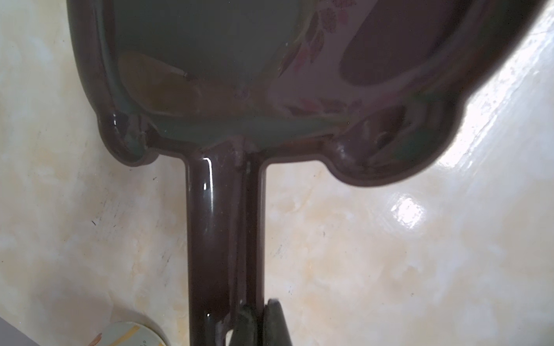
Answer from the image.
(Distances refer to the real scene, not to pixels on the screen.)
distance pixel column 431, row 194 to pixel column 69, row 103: 23.0 centimetres.
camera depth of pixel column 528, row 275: 15.0 centimetres.
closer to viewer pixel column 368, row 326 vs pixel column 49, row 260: Pixel column 368, row 326.
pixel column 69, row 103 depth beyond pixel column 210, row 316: 7.0 centimetres.
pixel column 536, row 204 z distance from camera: 14.2 centimetres.
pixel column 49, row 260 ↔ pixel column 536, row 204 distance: 32.2 centimetres.
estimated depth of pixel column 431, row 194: 14.8 centimetres.
